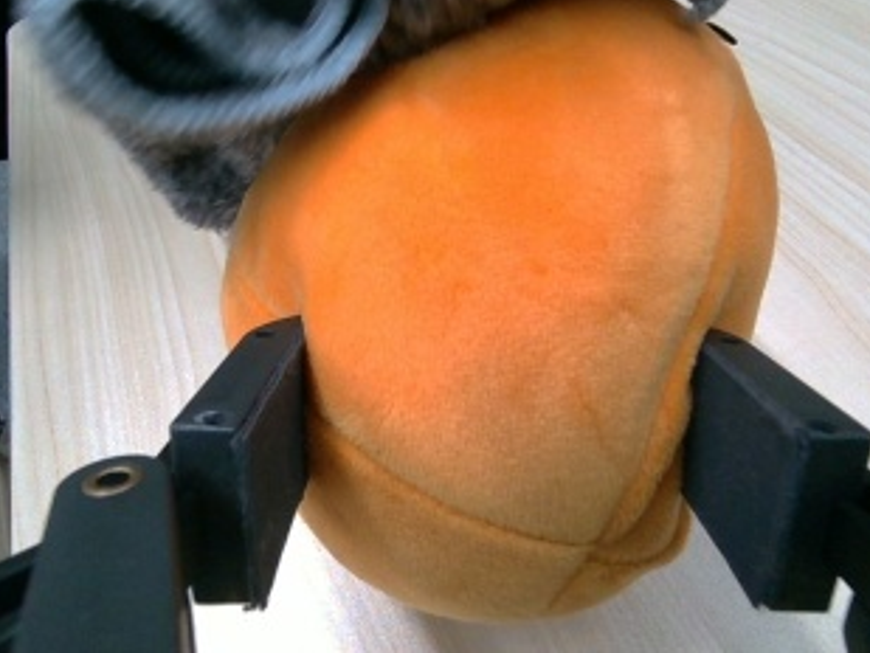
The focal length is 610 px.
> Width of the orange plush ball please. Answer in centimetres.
about 7.0 cm
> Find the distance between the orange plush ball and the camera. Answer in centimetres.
about 7.5 cm
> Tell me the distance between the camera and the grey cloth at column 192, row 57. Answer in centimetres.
about 9.2 cm
